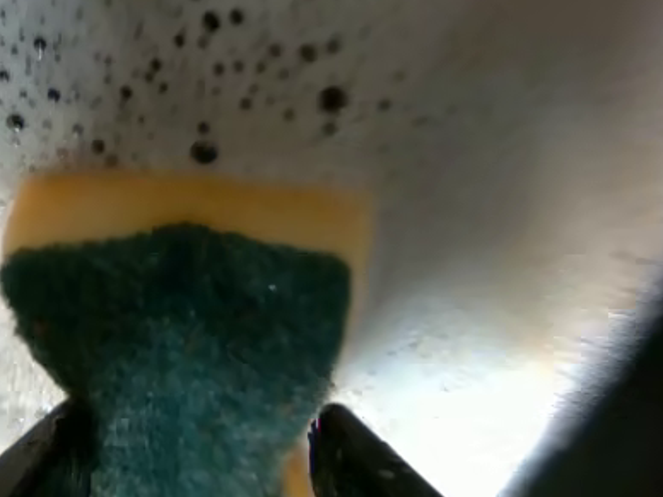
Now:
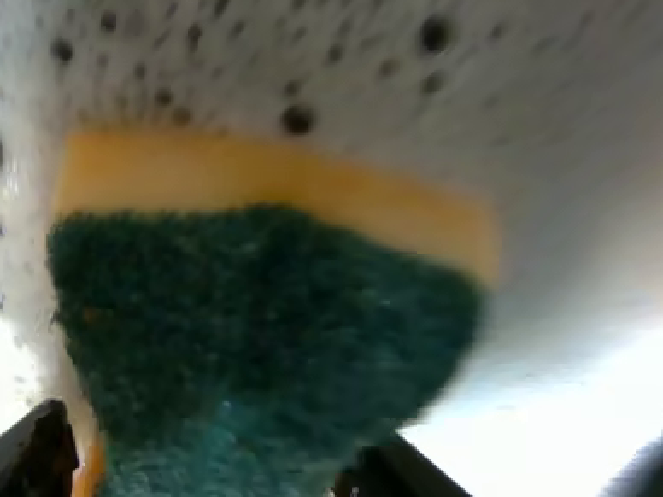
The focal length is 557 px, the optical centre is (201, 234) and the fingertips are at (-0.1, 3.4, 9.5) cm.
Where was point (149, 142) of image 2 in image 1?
[82, 183]
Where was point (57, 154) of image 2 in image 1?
[12, 203]
